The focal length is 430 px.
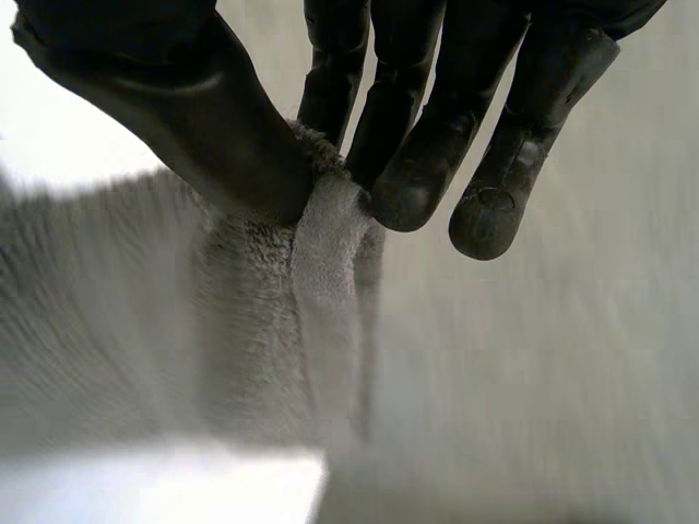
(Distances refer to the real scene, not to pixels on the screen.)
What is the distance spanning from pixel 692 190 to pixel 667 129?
81 millimetres

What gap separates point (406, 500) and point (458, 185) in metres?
0.619

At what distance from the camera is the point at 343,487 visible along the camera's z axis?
2.796ft

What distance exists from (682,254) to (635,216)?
0.255 feet

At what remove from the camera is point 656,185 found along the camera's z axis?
514mm

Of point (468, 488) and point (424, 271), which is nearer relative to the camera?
point (424, 271)

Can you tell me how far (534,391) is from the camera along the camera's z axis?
2.172 feet

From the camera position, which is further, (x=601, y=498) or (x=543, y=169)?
(x=601, y=498)

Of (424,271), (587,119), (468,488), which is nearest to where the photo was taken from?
(587,119)

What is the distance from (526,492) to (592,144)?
592mm

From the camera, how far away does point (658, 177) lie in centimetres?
51.1

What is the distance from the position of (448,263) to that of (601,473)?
1.430 ft

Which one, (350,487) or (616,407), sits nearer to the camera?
(616,407)

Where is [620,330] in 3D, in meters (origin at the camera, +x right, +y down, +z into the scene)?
(0.381, 0.100, 0.591)

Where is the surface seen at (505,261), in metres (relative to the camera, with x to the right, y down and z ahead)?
(0.221, 0.004, 0.595)

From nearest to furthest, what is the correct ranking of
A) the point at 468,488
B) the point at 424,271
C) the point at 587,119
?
the point at 587,119 → the point at 424,271 → the point at 468,488

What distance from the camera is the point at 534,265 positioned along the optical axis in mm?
587

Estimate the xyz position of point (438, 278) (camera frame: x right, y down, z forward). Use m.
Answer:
(0.135, 0.030, 0.629)

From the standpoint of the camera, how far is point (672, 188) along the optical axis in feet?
1.678

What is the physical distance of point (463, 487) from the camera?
774 mm

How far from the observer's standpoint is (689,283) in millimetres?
546

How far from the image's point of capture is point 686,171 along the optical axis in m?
0.501

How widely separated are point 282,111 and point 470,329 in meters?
0.416
